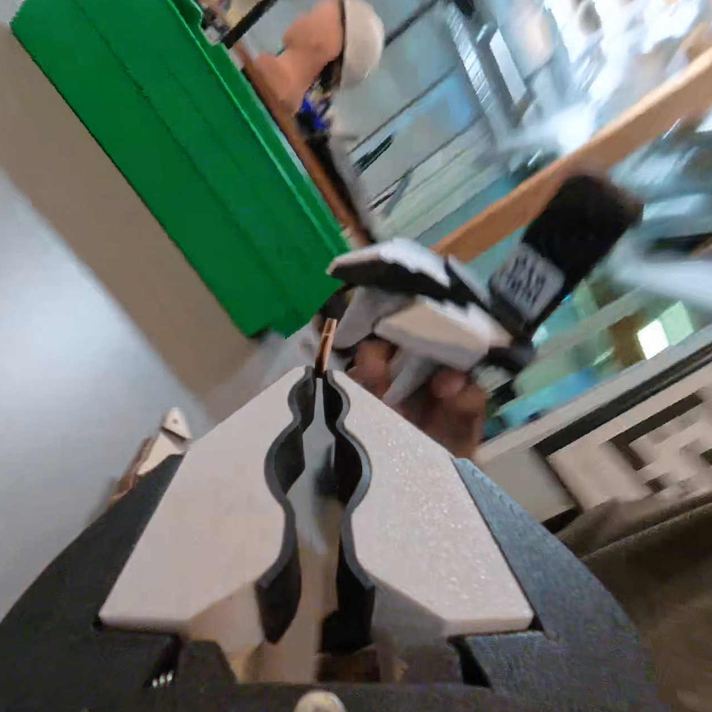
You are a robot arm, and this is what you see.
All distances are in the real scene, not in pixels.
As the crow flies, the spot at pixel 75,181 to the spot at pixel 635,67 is 435 centimetres.
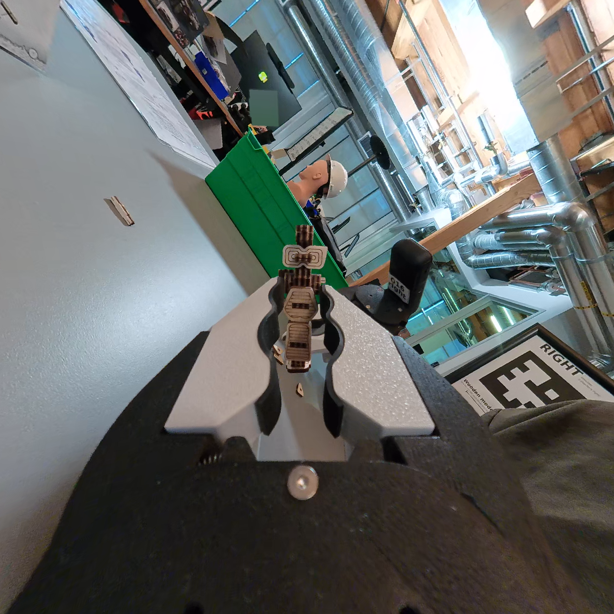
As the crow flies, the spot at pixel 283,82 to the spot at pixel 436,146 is 316 centimetres.
